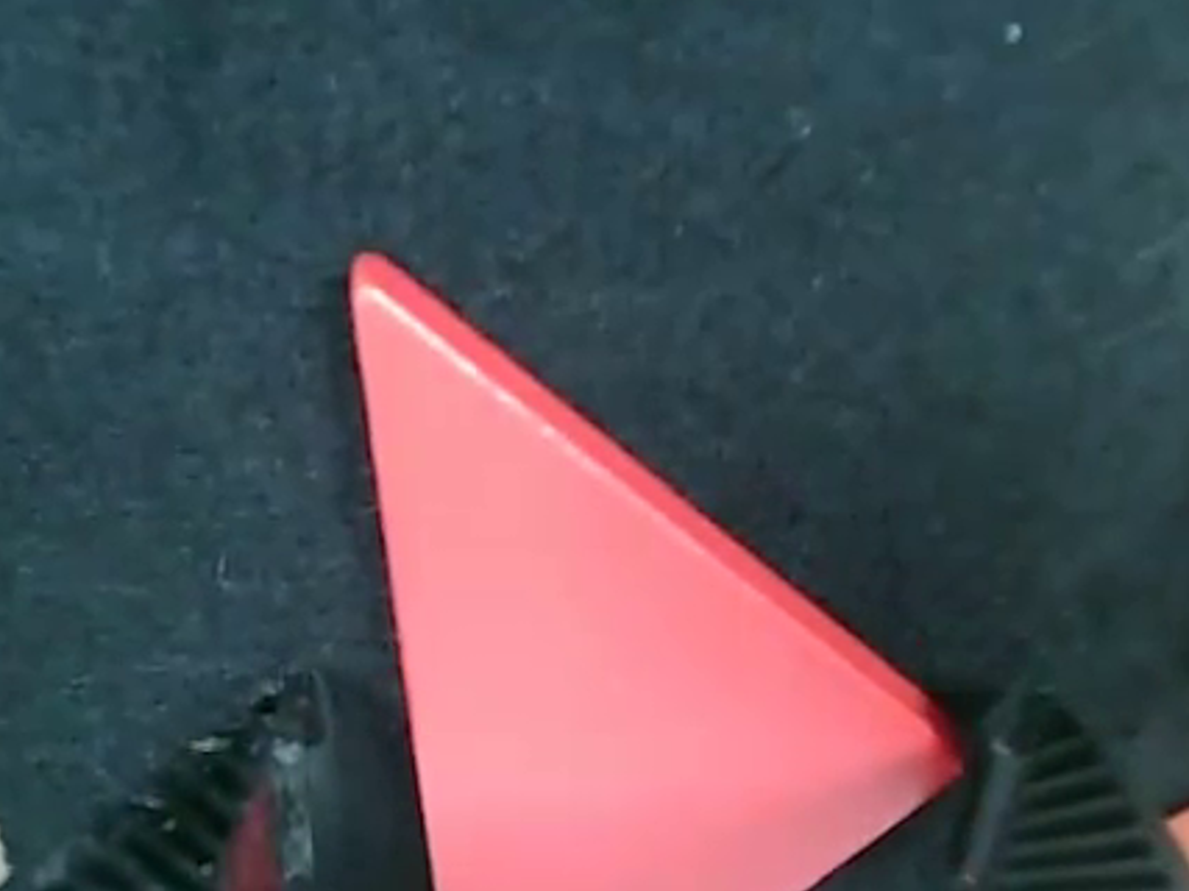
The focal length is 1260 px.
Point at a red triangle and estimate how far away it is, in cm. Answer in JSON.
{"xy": [611, 725], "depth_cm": 11.7}
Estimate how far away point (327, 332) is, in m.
0.104
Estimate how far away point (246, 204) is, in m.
0.099
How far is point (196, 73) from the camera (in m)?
0.095
